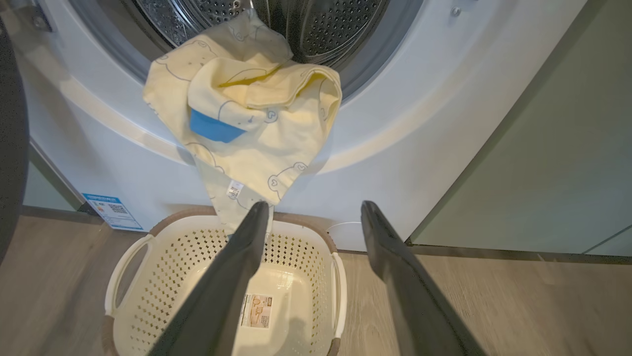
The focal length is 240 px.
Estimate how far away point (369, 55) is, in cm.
23.5
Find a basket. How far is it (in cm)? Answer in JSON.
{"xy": [158, 282], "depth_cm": 38.0}
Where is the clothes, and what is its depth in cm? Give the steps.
Location: (257, 134)
Edges: (201, 33), (298, 176)
Apparent size = √((298 - 201)² + (176 - 33)²) = 173 px
Real size ≈ 21.4 cm
Depth = focal length · real size / apparent size = 240 · 21.4 / 173 = 29.7 cm
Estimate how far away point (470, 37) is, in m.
0.21
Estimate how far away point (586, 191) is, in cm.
35.2
